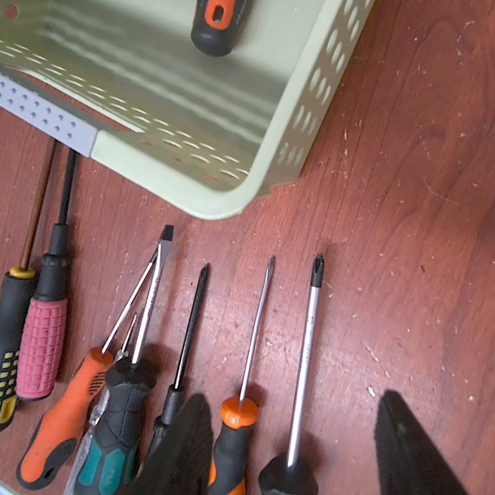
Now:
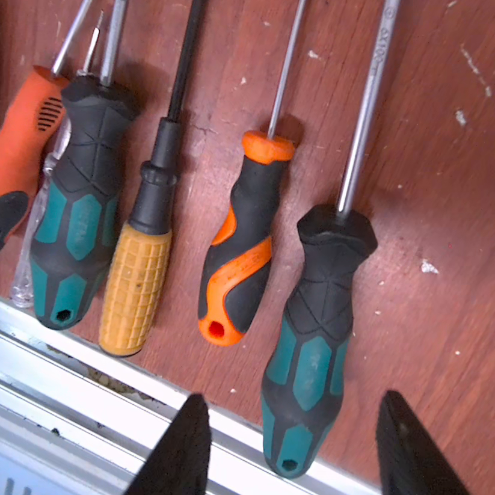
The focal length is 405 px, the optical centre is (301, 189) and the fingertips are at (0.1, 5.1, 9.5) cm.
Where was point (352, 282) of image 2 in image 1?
out of view
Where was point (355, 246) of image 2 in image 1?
out of view
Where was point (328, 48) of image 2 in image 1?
[278, 338]
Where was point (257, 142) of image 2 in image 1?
[230, 414]
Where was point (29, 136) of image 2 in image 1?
[81, 399]
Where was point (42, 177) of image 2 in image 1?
[87, 425]
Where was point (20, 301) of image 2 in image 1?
out of view
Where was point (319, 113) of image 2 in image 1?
[276, 382]
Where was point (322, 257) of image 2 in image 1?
out of view
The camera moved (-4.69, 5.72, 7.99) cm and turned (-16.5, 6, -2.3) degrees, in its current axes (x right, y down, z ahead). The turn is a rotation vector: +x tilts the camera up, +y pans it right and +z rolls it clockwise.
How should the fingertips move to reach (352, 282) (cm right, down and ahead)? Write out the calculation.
Match in image 1: out of view, so can't triangulate
Estimated depth ≈ 16.6 cm
Right of the camera ≈ 2.1 cm
Down from the camera ≈ 3.6 cm
From the fingertips = (right, down, depth) − fingertips = (2.1, 3.6, 16.6) − (0.1, 5.1, 9.5) = (2.0, -1.5, 7.1) cm
Between the fingers? no
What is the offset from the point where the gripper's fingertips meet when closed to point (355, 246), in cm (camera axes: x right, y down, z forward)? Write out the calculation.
Match in image 1: out of view, so can't triangulate
Estimated depth ≈ 14.2 cm
Right of the camera = (x − centre x) × depth ÷ focal length = (355 − 301) × 14.2 ÷ 405 = 1.9 cm
Down from the camera = (y − centre y) × depth ÷ focal length = (246 − 189) × 14.2 ÷ 405 = 2.0 cm
From the fingertips = (right, down, depth) − fingertips = (1.9, 2.0, 14.2) − (0.1, 5.1, 9.5) = (1.8, -3.1, 4.7) cm
Between the fingers? no
